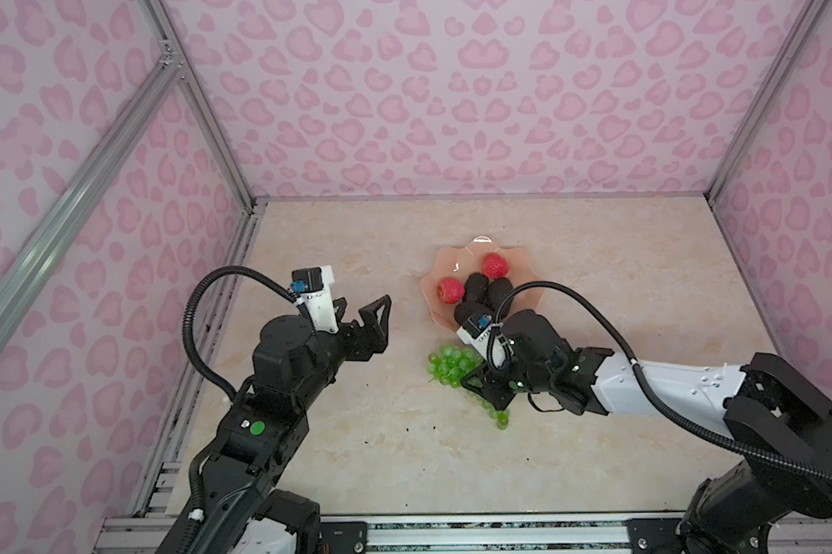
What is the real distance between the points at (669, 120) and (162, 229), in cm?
109.1
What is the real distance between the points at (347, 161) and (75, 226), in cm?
59.2
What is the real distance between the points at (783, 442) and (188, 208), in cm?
107.0
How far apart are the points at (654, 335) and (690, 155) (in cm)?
47.2
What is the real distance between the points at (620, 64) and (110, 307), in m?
1.037
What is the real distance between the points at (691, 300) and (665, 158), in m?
0.356
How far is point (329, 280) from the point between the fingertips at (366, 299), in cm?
10.5
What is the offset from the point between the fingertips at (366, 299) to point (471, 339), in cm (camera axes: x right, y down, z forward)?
16.3, 6.6, 2.4
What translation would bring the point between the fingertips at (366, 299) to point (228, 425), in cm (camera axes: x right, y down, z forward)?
-11.1, 11.1, -21.6
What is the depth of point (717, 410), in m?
0.484
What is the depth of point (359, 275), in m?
1.095
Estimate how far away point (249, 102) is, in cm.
105.7
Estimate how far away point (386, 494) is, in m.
0.811
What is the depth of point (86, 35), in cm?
75.4
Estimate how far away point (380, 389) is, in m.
0.919
